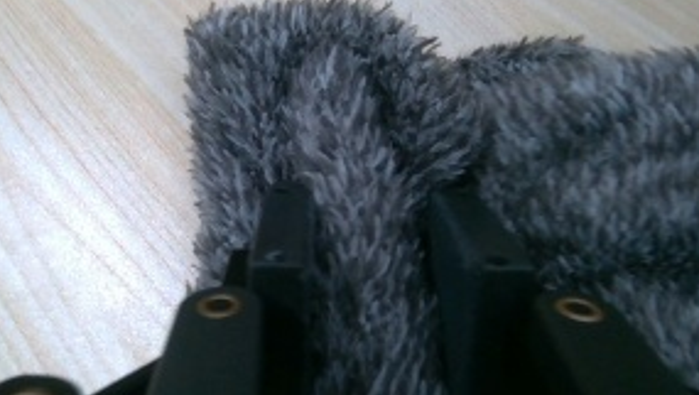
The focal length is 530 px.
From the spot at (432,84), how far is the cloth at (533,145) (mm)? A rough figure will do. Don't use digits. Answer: Nineteen millimetres
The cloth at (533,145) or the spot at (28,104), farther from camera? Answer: The spot at (28,104)
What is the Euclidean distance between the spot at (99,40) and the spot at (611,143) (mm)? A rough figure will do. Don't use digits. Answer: One hundred sixteen millimetres
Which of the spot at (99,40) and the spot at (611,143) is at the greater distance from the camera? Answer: The spot at (99,40)
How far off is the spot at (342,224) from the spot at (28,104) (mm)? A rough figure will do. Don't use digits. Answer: Ninety-two millimetres
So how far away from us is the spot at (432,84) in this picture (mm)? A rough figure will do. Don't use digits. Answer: Eighty-four millimetres
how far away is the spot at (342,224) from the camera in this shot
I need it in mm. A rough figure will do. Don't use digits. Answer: Eighty millimetres
